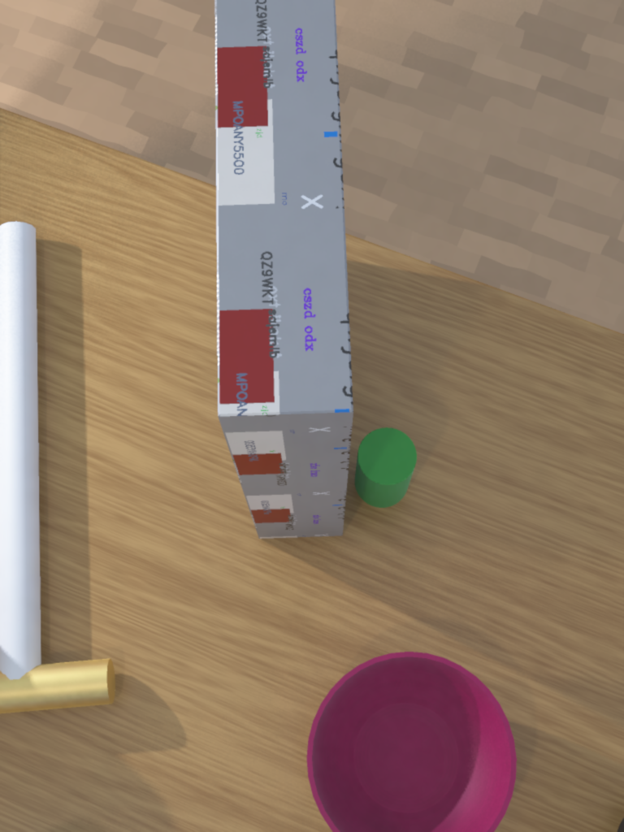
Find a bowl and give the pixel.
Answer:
[411,749]

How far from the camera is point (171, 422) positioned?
71.6cm

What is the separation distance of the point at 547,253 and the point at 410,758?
95.2 centimetres

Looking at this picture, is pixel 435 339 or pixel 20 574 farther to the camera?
pixel 435 339

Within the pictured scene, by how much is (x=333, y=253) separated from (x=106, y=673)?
0.325m

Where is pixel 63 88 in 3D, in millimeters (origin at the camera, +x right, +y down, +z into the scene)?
(-354, -466, 1543)

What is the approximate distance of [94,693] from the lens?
2.111ft

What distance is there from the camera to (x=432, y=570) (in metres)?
0.686

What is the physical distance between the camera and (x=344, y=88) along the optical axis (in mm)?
1538

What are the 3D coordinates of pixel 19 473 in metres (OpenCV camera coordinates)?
(-0.184, 0.036, 0.682)

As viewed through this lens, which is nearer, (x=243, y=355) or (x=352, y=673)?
(x=243, y=355)

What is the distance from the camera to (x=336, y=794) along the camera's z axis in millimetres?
630

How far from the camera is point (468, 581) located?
0.684 m

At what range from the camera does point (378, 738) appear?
0.654 m

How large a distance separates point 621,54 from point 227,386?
1.315 m

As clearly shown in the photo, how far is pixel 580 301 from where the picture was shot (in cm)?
144.1

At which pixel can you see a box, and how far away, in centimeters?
(283, 264), 44.5 centimeters

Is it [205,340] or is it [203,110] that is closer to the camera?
[205,340]

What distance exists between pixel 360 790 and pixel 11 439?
0.306 metres
